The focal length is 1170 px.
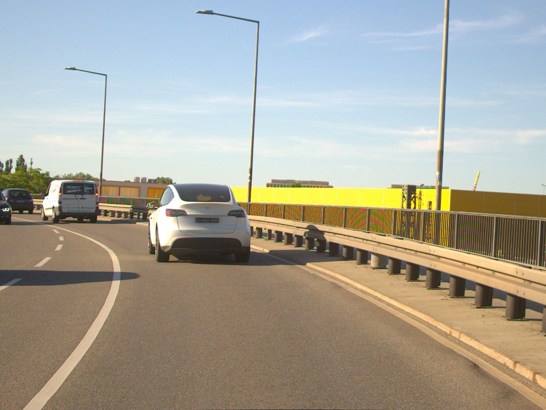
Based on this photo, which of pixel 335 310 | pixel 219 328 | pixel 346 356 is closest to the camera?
pixel 346 356

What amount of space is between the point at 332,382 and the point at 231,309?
17.6 ft

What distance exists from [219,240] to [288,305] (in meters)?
8.15

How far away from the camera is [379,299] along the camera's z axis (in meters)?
15.8

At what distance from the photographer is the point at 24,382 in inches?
352

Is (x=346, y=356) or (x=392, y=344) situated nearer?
(x=346, y=356)

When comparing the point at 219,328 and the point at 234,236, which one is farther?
the point at 234,236

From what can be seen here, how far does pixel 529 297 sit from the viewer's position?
12914 millimetres

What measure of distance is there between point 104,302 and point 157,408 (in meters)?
7.16

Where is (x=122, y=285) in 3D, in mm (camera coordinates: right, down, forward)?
(-2223, 1188, 17339)

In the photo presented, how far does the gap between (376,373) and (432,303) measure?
5143 millimetres

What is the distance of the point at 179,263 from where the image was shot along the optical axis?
22.3 metres

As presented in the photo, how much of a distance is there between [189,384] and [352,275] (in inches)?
426

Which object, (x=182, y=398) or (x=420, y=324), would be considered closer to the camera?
(x=182, y=398)

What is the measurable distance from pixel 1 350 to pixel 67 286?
677 cm

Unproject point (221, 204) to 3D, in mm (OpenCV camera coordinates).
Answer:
(-1007, -16, 22747)

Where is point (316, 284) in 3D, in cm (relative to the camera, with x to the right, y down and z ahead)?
(68, 122, 1813)

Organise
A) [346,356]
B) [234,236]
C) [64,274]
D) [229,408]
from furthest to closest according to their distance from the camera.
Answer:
1. [234,236]
2. [64,274]
3. [346,356]
4. [229,408]

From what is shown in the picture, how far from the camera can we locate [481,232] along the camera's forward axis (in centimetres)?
2430

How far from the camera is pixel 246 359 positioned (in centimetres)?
1029

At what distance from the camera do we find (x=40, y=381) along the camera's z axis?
880 centimetres

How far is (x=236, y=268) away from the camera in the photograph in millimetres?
20719

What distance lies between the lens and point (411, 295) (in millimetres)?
15686
